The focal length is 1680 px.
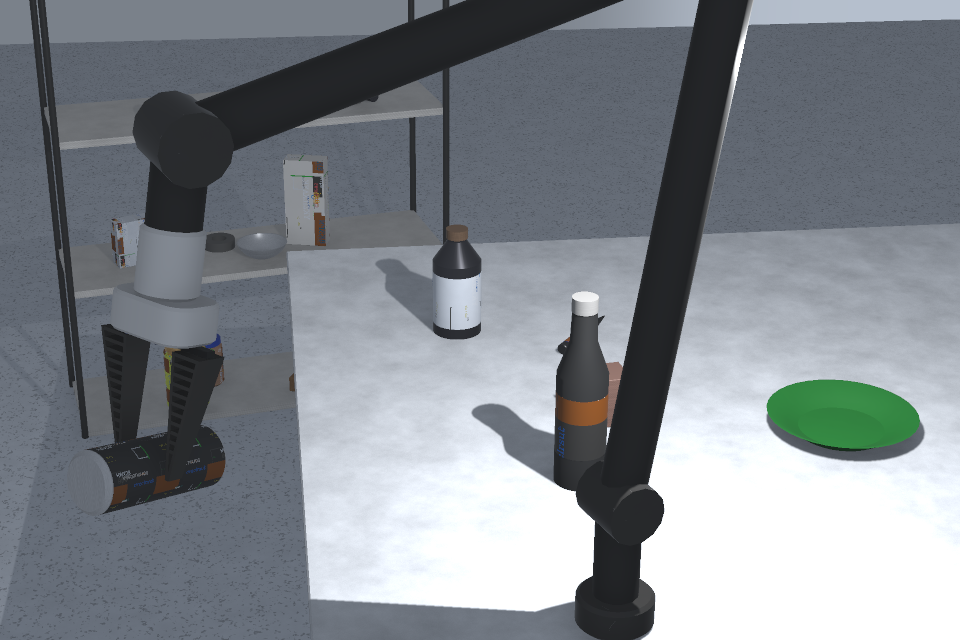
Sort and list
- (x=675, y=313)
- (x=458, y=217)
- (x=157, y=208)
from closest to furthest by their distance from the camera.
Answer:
(x=157, y=208) < (x=675, y=313) < (x=458, y=217)

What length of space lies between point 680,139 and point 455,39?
254 mm

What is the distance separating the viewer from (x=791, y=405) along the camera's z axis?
6.928 feet

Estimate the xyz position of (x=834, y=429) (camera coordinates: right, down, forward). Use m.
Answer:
(0.436, 0.135, 2.070)

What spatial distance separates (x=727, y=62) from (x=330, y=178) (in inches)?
136.91

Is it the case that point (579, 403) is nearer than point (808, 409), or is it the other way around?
point (579, 403)

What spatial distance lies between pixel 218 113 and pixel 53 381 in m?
2.481

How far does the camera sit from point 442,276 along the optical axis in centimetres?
228.2

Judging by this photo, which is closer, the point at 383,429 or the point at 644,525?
the point at 644,525

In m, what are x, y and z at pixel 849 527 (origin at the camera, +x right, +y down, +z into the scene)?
(0.410, 0.230, 1.866)

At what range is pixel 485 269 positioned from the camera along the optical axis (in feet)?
8.352

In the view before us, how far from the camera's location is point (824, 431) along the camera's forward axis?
6.776 ft

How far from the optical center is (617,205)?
4695mm

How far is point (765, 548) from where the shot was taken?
1.825 meters

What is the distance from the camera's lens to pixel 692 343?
7.569 ft

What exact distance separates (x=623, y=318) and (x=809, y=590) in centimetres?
70.6

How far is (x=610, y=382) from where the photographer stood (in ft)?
6.739
